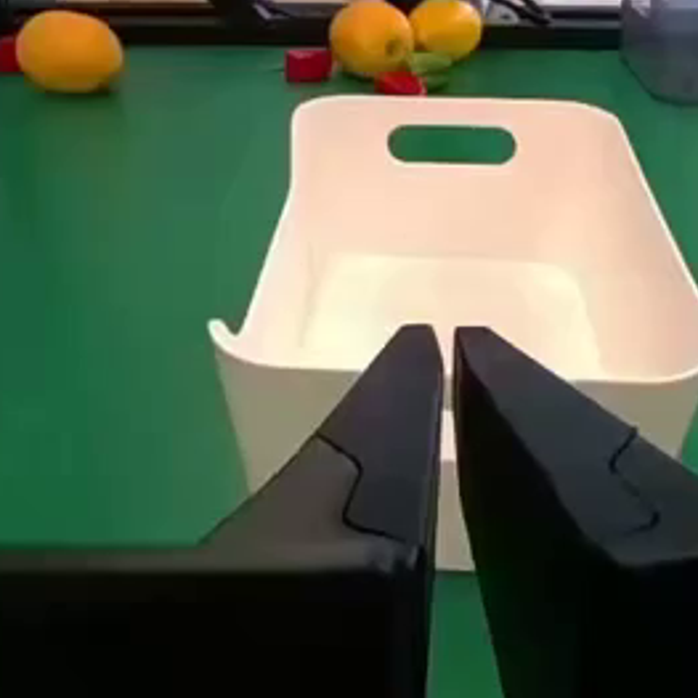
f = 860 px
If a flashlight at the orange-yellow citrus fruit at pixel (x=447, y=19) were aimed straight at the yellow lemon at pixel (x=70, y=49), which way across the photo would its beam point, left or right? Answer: Left
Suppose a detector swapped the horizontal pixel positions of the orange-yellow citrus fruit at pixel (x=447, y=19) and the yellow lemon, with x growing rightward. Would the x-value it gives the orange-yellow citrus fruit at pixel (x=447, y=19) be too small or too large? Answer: Too small
